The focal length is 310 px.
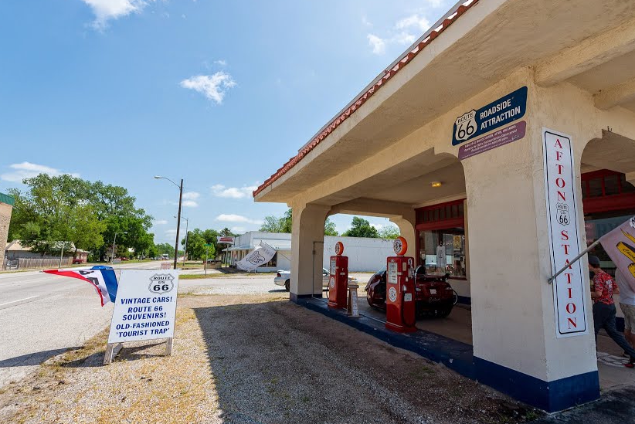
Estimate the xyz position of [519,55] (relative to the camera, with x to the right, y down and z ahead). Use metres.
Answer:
(2.17, -1.68, 3.23)

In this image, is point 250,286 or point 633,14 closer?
point 633,14

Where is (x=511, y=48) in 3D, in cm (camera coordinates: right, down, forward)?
(201, -169, 312)

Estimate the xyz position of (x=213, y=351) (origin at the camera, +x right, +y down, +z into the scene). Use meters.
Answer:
(-1.69, 2.32, 5.25)

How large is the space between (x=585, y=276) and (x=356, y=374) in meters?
2.99

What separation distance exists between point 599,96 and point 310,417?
5165 millimetres

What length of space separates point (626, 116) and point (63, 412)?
25.3 ft

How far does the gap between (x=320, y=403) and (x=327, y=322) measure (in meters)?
4.09

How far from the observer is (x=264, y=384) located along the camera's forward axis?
385 centimetres

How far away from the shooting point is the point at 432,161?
5455 millimetres

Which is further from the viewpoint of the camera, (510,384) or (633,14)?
(510,384)

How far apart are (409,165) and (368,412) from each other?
403 cm

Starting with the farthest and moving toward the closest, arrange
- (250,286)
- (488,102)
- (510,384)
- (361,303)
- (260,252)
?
1. (250,286)
2. (260,252)
3. (361,303)
4. (488,102)
5. (510,384)

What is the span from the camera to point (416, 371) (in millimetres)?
4162

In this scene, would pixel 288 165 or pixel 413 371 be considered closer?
pixel 413 371

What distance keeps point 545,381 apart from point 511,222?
1.63 meters

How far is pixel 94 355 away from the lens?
5195 millimetres

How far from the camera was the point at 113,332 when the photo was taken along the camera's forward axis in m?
4.96

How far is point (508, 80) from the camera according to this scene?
11.9 feet

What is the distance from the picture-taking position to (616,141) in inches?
167

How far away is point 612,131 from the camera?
3.96 m

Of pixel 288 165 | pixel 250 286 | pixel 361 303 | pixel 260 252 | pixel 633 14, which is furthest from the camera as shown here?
pixel 250 286

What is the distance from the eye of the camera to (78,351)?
5.44 m
